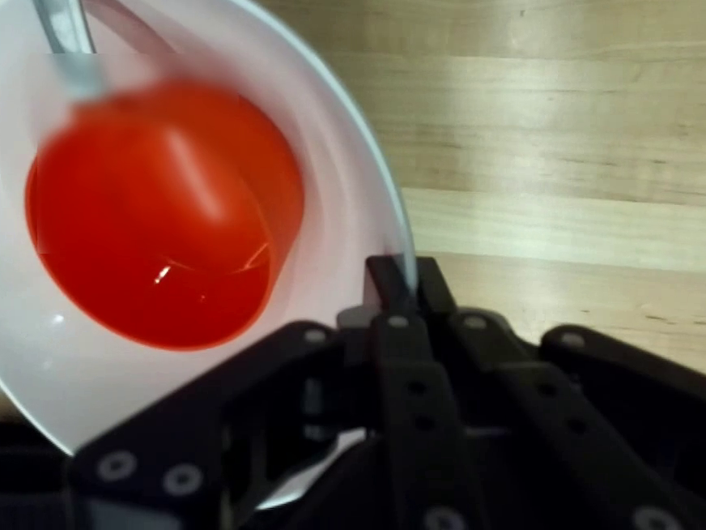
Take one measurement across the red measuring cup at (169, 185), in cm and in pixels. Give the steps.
Physical span ~ 10.0 cm
Endpoints: (106, 326), (216, 84)
Apparent span = sqrt((216 - 106)**2 + (326 - 84)**2) = 266 px
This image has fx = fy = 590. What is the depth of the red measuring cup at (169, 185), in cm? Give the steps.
Distance from the camera = focal length * physical span / apparent span = 590 * 10.0 / 266 = 22.2 cm
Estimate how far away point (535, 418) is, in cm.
9.2
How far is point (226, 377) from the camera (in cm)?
10.6
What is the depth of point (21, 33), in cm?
18.1
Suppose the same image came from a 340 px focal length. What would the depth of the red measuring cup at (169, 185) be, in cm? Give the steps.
Distance from the camera = focal length * physical span / apparent span = 340 * 10.0 / 266 = 12.8 cm
